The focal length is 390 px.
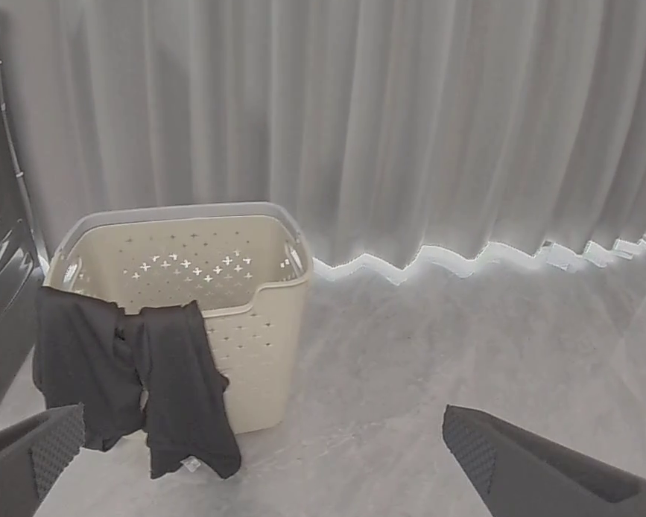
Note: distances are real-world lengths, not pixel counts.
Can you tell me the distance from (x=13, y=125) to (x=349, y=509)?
1.045 meters

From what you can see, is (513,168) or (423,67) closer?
(423,67)

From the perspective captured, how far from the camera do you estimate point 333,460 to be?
65.9 centimetres

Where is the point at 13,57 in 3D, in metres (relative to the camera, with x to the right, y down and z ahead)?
(-0.696, -0.455, 0.631)

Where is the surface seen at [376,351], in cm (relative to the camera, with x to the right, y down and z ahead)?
(12.6, 21.5, 89.5)

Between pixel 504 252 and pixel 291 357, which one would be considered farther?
pixel 504 252

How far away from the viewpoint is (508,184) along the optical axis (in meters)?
1.126

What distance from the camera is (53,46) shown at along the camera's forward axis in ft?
2.273

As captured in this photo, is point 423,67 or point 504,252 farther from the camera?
point 504,252

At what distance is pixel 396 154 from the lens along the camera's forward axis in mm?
996

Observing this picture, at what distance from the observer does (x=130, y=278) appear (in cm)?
68.6

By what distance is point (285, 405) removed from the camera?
0.683m

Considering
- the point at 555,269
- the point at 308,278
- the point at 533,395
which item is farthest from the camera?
the point at 555,269

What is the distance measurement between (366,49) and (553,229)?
90.6cm

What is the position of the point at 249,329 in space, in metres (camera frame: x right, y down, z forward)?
(-0.100, 0.100, 0.529)

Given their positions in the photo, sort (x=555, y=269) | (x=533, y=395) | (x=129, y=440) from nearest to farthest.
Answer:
(x=129, y=440)
(x=533, y=395)
(x=555, y=269)

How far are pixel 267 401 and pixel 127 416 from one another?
0.235 m

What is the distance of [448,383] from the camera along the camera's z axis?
831mm

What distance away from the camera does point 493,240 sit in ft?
4.166

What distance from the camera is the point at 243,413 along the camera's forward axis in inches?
25.01

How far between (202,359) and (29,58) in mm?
810

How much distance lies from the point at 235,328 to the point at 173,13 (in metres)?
0.691

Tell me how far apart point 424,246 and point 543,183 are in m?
0.424
